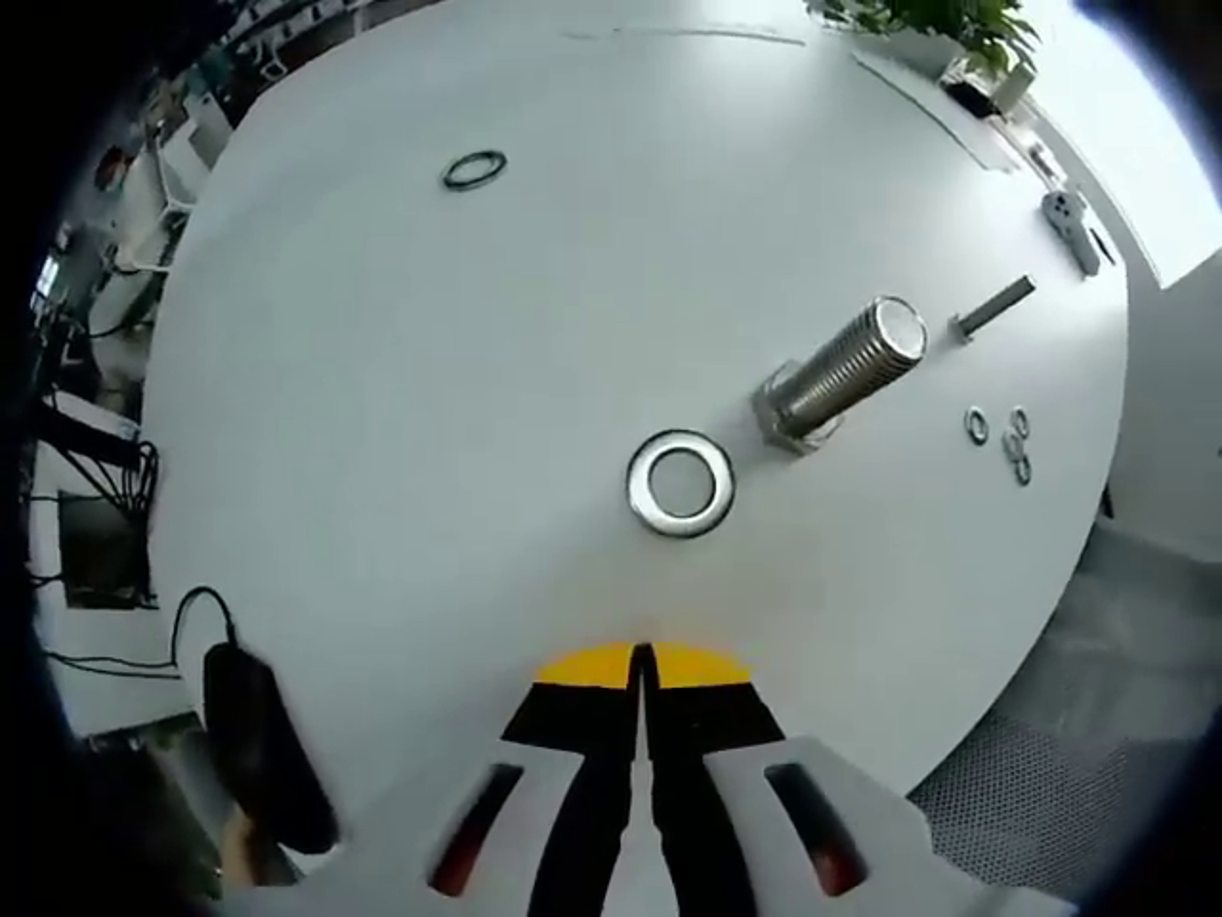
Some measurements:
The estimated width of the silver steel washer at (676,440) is 0.04 m.
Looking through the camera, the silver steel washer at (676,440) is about 0.13 m away.
